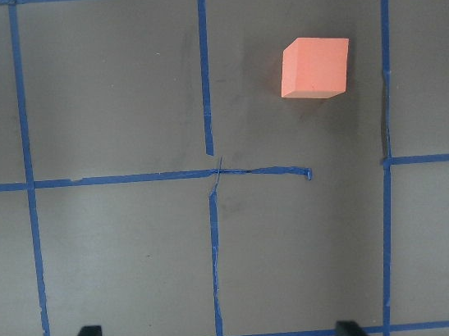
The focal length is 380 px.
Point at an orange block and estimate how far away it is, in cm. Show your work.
Position in the image: (316, 67)
Endpoints: (281, 68), (346, 68)
Apparent size = 346 - 281 = 65 px
True size ≈ 7.9 cm
Depth = focal length * true size / apparent size = 380 * 7.9 / 65 = 46.2 cm
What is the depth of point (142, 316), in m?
0.537
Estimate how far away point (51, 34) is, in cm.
49.0
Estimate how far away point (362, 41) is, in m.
0.493
